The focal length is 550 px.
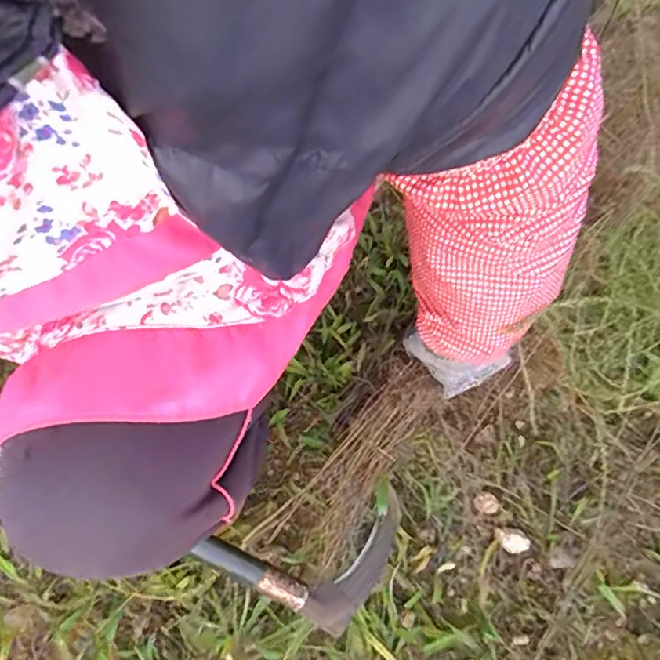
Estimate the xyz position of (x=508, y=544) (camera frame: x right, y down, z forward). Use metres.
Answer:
(0.201, 0.242, 0.619)

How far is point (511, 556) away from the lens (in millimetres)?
615

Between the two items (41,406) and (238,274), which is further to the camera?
(238,274)

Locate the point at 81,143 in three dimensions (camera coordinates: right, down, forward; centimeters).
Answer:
(-7.3, -5.5, 16.1)

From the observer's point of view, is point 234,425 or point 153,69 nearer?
point 153,69

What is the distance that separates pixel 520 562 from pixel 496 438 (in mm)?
139

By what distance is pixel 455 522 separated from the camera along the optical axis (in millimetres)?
639

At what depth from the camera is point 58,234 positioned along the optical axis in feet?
0.616

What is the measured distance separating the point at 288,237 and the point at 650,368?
568mm

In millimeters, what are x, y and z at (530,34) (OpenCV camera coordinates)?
(62, -91, 169)

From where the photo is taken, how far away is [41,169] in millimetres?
163

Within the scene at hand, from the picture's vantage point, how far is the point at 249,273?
0.319 m

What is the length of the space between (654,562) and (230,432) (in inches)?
21.87

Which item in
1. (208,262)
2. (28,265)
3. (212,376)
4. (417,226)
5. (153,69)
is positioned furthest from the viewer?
(417,226)

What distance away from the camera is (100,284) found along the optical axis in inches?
8.59

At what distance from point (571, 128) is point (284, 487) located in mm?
537

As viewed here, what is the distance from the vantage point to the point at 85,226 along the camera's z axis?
7.50 inches

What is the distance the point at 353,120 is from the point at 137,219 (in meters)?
0.089

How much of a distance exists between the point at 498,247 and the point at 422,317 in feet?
0.403

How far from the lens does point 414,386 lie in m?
0.523

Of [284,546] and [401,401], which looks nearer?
[401,401]

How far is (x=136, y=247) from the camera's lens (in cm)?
21.3

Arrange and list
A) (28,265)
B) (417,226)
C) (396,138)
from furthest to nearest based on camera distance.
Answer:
(417,226), (28,265), (396,138)
